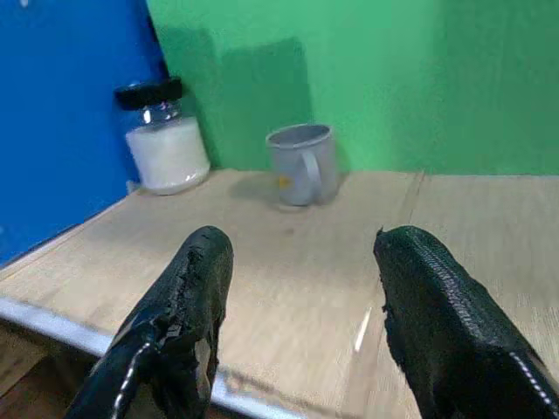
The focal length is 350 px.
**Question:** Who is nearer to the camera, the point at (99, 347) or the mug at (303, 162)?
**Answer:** the point at (99, 347)

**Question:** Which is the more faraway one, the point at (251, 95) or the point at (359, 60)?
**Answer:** the point at (251, 95)

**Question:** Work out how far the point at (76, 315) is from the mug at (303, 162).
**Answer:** 0.280 m

